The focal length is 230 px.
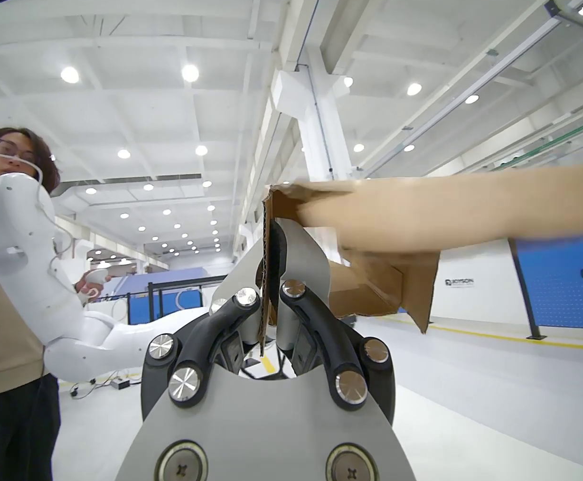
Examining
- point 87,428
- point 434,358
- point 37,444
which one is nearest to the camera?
point 37,444

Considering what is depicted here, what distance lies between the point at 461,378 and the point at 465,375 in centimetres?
6.7

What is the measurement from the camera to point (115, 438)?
1493mm

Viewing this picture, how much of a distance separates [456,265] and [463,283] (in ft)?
0.794

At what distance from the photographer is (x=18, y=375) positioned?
1.597ft

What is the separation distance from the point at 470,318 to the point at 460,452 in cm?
330.1

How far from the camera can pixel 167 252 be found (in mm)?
6861

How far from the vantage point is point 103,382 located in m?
2.497

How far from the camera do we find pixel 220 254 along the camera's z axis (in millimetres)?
7063

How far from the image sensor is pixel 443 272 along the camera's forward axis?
320.0cm

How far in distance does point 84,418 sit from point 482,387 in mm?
3260

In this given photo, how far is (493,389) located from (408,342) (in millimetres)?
1139

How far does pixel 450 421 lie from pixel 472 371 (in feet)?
6.719

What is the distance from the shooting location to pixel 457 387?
1.762 metres

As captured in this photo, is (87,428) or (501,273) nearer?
(87,428)

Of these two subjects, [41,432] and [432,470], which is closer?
[432,470]

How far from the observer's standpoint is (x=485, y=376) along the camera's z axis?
5.970 ft

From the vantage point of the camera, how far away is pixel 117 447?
1401 mm

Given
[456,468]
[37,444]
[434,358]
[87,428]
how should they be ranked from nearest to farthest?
[456,468]
[37,444]
[87,428]
[434,358]

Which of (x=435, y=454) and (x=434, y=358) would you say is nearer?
(x=435, y=454)

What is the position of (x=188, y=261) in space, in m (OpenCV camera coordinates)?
(-3.375, 0.718, 6.896)

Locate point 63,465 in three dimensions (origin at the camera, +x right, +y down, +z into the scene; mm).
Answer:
(-1421, 1427, 1189)

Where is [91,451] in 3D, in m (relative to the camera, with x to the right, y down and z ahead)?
(-1.357, 1.444, 1.353)
